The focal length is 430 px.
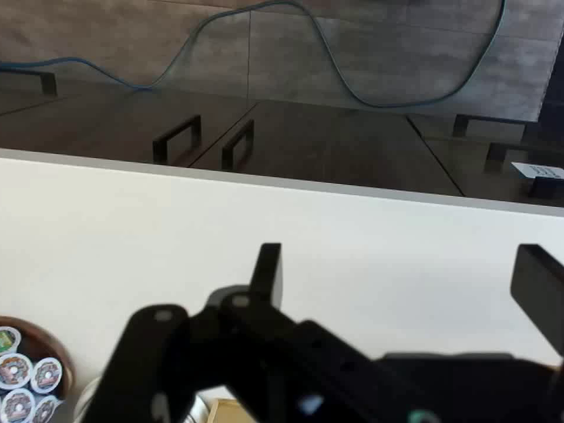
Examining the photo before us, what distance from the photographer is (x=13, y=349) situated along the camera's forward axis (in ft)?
2.209

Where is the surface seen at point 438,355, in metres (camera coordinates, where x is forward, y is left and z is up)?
(0.619, -0.231, -0.212)

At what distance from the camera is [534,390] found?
83mm

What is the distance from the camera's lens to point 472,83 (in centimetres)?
174.2

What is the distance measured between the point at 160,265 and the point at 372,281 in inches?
12.03

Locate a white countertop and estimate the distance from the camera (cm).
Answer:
[111,234], 62.8 cm

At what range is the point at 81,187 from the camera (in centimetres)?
60.2

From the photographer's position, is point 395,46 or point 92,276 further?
point 395,46

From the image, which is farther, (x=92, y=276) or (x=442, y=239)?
(x=92, y=276)

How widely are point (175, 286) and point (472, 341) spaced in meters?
0.449

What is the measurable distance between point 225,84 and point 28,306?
1.394 metres

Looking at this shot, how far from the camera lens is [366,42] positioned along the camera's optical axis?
1740 mm

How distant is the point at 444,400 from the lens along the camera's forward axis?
8.1 centimetres

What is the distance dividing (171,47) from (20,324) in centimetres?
145.8

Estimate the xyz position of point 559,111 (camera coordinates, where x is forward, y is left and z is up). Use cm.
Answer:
(164.4, -110.6, 40.1)

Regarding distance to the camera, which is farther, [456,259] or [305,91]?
[305,91]

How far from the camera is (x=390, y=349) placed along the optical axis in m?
0.648

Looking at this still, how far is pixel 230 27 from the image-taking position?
180.5 centimetres
